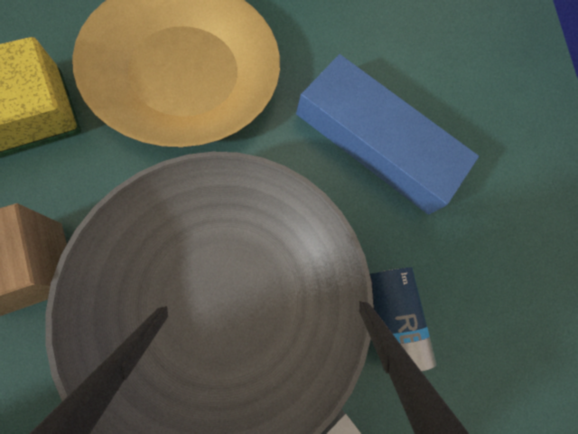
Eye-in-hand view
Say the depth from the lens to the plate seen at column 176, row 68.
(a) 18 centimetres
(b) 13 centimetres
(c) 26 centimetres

(c)

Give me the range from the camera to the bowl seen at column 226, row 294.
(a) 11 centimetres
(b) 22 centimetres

(b)

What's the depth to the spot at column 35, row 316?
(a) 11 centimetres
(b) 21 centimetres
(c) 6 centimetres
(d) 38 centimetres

(b)

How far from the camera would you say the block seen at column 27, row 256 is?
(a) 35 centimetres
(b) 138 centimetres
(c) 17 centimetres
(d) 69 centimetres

(c)

